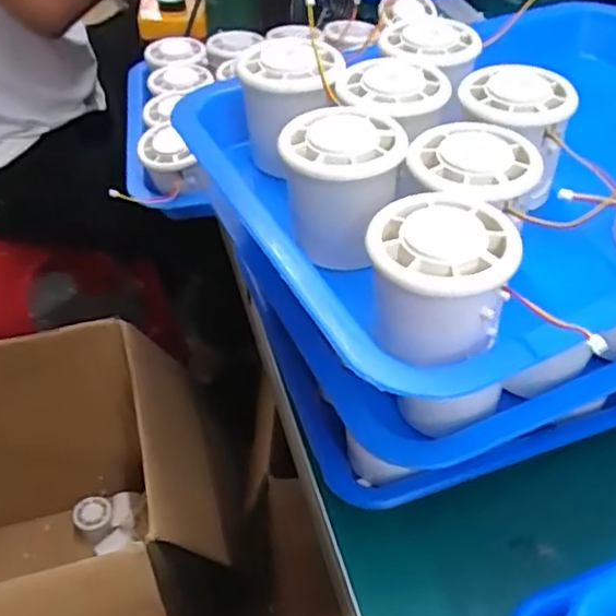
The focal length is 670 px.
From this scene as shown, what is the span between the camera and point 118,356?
3.196 ft

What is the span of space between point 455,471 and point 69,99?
838mm

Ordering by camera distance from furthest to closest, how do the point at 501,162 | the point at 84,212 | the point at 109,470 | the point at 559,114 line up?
the point at 109,470
the point at 84,212
the point at 559,114
the point at 501,162

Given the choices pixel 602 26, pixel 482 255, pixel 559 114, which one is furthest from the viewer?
pixel 602 26

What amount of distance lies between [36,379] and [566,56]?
78.2cm

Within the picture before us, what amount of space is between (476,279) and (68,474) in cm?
99.9

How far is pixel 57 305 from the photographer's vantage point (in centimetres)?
154.4

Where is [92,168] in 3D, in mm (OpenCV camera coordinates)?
(-283, -183, 931)

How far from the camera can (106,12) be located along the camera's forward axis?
1625 mm

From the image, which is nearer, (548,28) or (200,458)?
(548,28)

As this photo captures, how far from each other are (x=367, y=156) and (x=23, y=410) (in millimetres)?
844

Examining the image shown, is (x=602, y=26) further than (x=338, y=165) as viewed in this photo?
Yes

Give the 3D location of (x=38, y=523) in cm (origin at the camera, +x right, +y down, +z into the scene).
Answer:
(-45.6, 36.8, 116.3)

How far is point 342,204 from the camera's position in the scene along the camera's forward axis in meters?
0.300

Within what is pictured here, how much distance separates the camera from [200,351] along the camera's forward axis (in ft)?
4.218

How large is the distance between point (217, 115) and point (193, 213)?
0.162 metres

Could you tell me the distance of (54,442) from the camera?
3.409ft

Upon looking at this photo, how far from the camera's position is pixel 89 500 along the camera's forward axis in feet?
3.712

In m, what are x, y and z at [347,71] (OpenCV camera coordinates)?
(0.021, -0.122, 0.356)

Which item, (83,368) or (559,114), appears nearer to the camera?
(559,114)

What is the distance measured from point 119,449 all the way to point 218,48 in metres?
0.663

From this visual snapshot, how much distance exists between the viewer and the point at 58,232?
0.996 m

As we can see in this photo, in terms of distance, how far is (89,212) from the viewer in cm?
94.4
